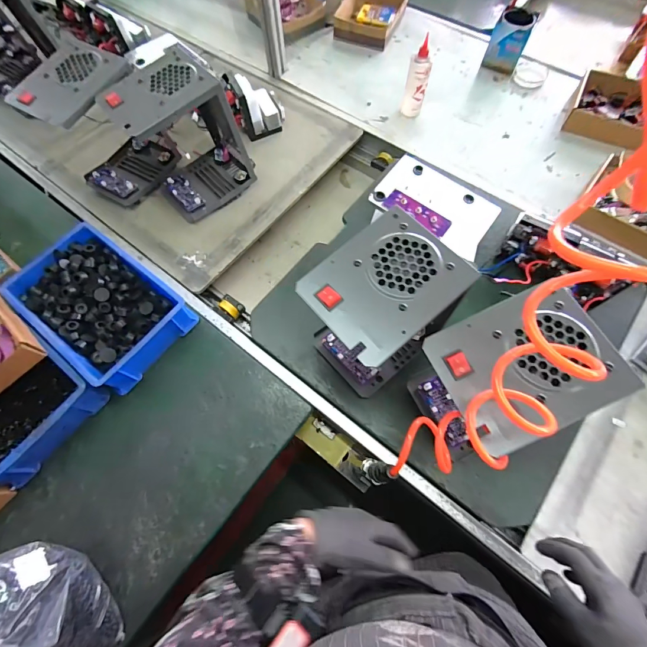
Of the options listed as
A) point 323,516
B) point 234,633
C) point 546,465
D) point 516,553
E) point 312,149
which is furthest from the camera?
point 312,149

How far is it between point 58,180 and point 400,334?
37.82 inches

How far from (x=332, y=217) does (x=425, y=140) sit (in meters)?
0.315

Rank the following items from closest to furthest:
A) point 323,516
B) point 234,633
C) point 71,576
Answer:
point 234,633
point 323,516
point 71,576

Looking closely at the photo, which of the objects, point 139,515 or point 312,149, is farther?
point 312,149

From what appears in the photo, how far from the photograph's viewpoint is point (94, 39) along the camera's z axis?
41.41 inches

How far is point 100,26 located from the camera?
3.357 feet

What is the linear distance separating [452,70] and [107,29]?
102.6 cm

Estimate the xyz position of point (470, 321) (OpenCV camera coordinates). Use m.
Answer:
(0.178, -0.003, 0.421)

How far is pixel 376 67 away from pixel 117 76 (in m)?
0.727

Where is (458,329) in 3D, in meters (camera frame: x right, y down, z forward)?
(0.163, 0.007, 0.418)

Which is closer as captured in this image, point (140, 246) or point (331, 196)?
point (140, 246)

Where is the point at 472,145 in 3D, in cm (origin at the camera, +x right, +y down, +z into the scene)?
(38.8, -46.3, 90.8)

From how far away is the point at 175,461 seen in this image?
23.03 inches

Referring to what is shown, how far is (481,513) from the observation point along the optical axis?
55.2 centimetres

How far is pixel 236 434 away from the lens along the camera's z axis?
599mm

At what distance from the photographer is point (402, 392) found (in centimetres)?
61.4

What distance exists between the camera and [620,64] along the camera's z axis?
1.160 metres

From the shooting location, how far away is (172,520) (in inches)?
21.57

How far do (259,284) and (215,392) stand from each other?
28.5 centimetres

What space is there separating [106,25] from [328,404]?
1273 mm

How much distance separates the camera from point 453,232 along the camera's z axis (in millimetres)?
696

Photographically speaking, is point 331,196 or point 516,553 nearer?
point 516,553
